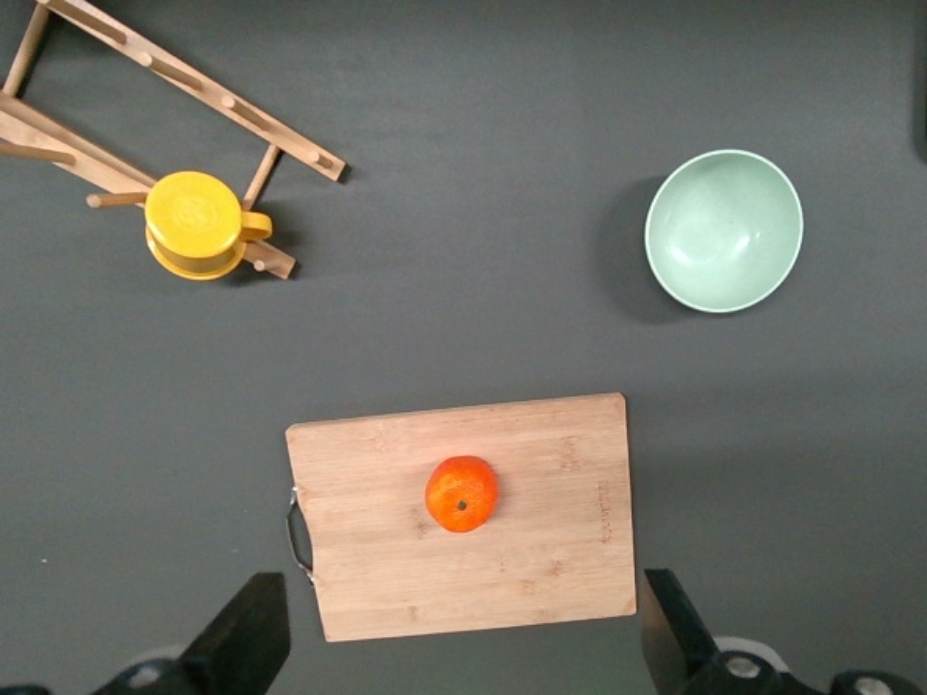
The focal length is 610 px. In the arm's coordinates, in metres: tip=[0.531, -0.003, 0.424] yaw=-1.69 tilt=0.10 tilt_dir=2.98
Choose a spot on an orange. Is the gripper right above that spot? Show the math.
Orange: at (461, 494)
Spot straight below the gripper: (496, 361)
Error right in the image ≈ -0.032 m
Error up in the image ≈ -0.110 m
Image right, in the arm's axes = (cos(yaw), sin(yaw)) = (cos(-1.69), sin(-1.69)) = (-0.119, -0.993)
Image up, in the arm's axes = (-sin(yaw), cos(yaw)) = (0.993, -0.119)
Move = error right * image right + error up * image up = -0.032 * (-0.119, -0.993) + (-0.110) * (0.993, -0.119) = (-0.105, 0.045) m
New position = tip + move = (0.531, -0.003) + (-0.105, 0.045) = (0.426, 0.042) m
Distance to move = sqrt((-0.105)^2 + 0.045^2) = 0.114 m
Lined up (within 0.02 m)? 0.114 >= 0.02, so no
